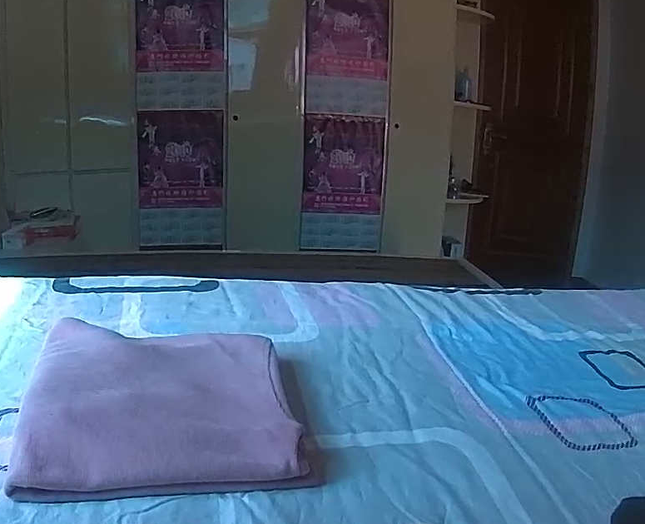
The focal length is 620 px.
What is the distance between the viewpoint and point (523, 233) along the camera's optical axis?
151.97 inches

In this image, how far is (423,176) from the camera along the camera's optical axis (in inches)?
122.85

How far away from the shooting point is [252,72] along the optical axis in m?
2.790

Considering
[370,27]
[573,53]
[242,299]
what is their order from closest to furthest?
[242,299], [370,27], [573,53]

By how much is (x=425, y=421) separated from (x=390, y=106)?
8.378ft

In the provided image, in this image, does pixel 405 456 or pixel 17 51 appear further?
pixel 17 51

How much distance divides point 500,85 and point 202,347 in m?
3.382

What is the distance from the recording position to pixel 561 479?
535 millimetres

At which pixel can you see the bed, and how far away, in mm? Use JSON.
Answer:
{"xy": [381, 416], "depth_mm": 621}

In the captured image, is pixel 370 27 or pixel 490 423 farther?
pixel 370 27

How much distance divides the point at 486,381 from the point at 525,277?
3310mm

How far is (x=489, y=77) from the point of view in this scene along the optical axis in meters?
3.550

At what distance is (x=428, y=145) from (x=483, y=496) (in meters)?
2.733

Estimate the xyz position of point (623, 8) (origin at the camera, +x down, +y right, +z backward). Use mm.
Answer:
(-1693, 1993, -3444)

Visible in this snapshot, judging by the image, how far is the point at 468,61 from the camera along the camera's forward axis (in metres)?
3.405

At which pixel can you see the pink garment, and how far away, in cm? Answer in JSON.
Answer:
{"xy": [161, 412], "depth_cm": 52.0}

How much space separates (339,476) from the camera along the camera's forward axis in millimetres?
514

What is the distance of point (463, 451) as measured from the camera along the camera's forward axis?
0.567m

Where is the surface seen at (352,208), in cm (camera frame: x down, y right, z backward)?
(-26.4, 15.1, -306.7)
